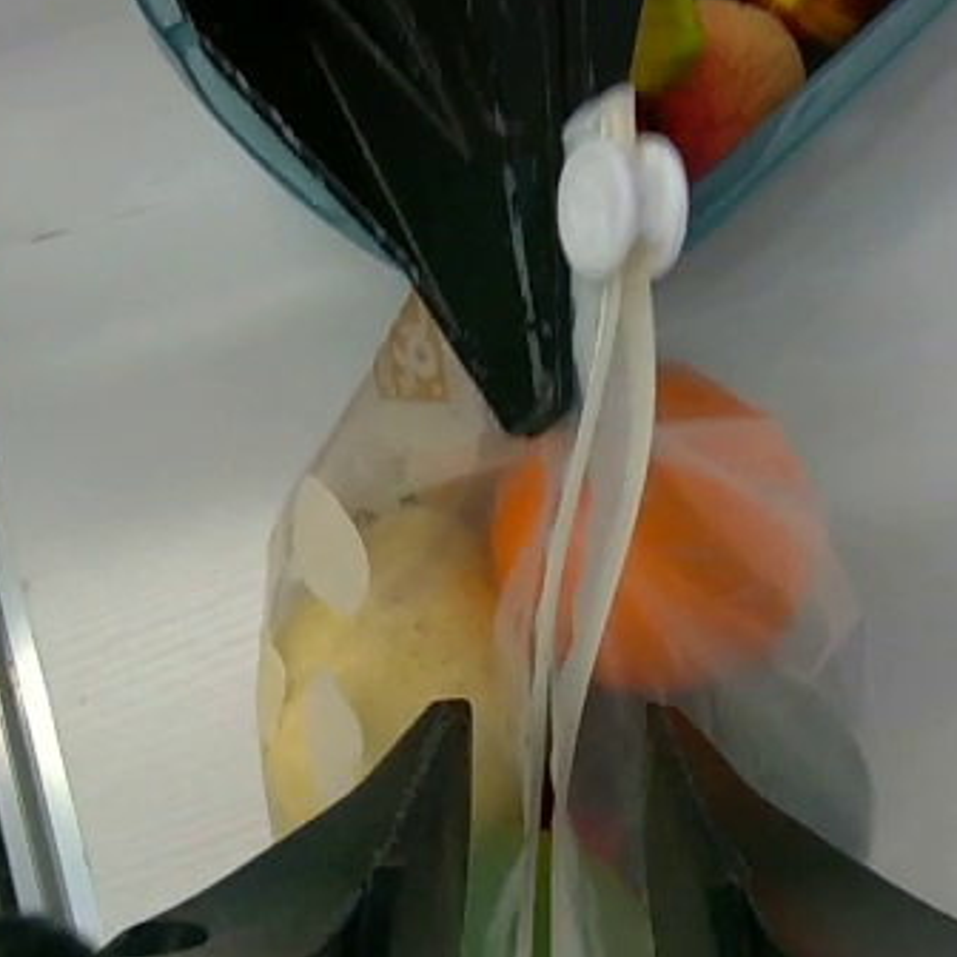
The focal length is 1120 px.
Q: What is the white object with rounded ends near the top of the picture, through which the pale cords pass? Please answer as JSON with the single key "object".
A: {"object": "cord stopper"}
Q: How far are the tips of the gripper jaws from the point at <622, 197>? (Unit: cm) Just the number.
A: 6.7
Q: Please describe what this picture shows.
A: The picture shows a close view from a gripper of a translucent bag with a white drawstring holding colourful items, on a pale surface beside a blue container with more items in it.
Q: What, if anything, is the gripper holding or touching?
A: The gripper's dark fingers appear to be positioned around the translucent drawstring bag, although it is not clear whether they are gripping it.
